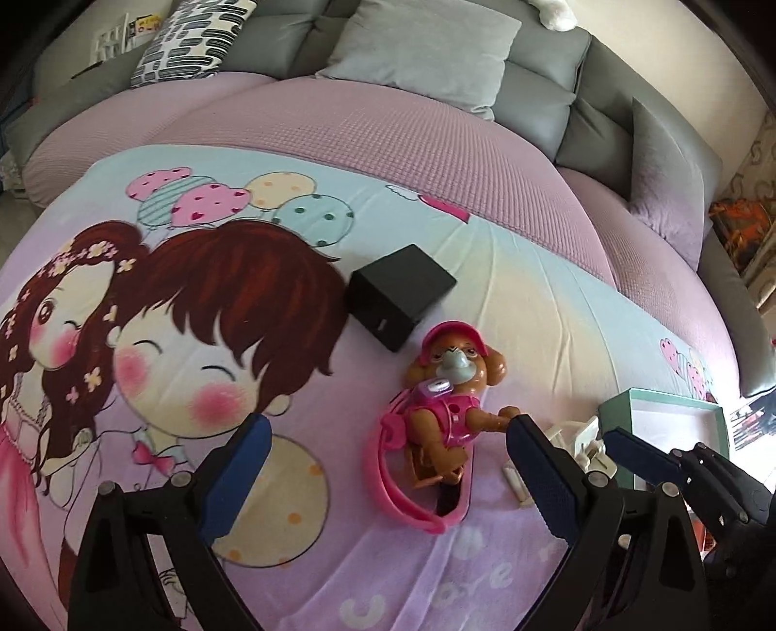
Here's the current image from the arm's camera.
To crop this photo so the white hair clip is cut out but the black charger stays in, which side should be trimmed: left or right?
right

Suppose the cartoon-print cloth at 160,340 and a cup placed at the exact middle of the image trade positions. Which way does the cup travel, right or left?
left

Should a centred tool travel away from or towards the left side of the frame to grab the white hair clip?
away from

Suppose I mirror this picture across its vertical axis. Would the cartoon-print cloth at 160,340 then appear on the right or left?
right

